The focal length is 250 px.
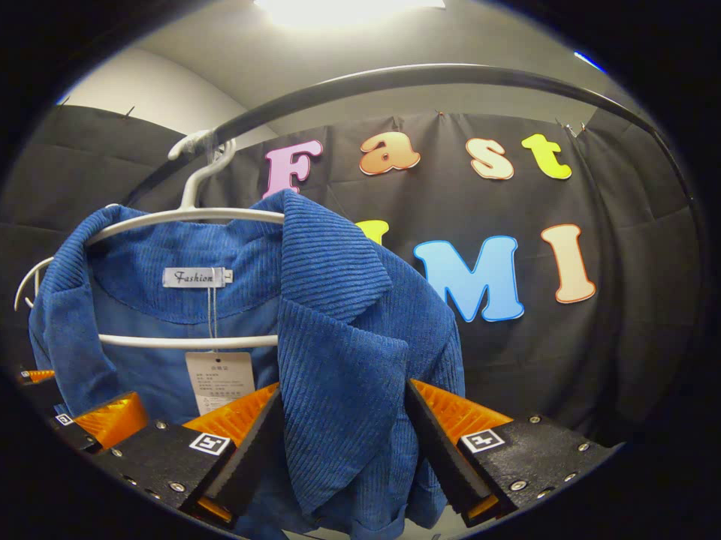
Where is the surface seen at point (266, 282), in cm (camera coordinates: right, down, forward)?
(-6.6, 1.0, 16.0)

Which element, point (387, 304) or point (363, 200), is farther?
point (363, 200)

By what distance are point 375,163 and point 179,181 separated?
87.1 centimetres

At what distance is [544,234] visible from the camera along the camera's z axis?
0.622 metres

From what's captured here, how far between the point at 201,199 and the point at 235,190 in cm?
18.0

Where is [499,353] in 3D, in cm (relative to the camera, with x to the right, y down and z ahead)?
(43.2, 28.7, 61.2)

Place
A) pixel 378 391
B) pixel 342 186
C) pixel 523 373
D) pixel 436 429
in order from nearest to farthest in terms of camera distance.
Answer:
1. pixel 436 429
2. pixel 378 391
3. pixel 523 373
4. pixel 342 186

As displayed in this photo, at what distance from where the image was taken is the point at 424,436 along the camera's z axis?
9.2cm

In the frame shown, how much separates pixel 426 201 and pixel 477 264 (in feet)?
0.940

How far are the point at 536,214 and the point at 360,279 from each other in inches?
32.25

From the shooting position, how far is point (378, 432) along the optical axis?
118 millimetres

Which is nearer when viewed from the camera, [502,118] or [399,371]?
[399,371]

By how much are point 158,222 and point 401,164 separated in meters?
0.842

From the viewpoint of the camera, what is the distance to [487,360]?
0.620m

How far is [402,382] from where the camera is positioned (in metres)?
0.136

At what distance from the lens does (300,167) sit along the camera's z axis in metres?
0.887

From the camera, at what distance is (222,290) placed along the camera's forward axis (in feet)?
0.500

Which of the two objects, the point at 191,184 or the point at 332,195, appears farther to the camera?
the point at 332,195

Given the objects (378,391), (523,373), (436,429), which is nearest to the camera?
(436,429)

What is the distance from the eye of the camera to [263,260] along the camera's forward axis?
163 mm

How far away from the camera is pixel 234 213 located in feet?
0.482

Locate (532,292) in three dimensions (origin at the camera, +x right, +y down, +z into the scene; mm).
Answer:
(544, 77, 612)

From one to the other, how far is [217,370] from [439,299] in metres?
0.178
